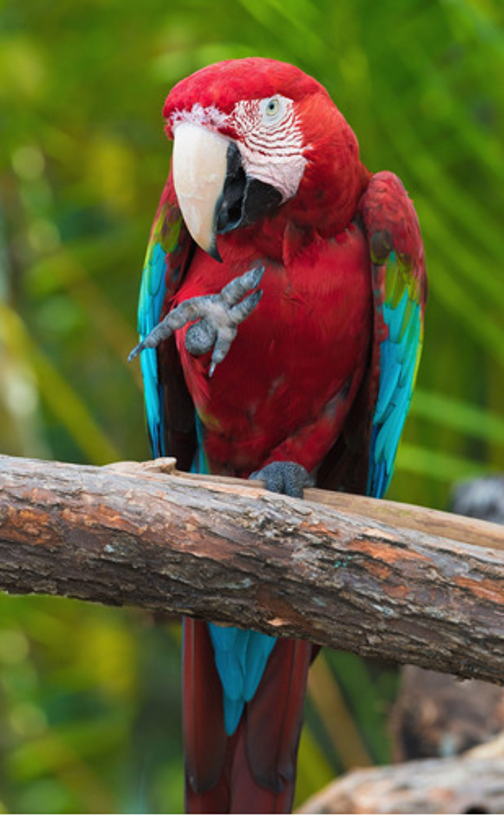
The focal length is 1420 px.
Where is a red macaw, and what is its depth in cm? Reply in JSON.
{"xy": [269, 366], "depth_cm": 94.6}
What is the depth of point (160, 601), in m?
0.793
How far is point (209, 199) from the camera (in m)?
0.870
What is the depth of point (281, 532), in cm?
79.8
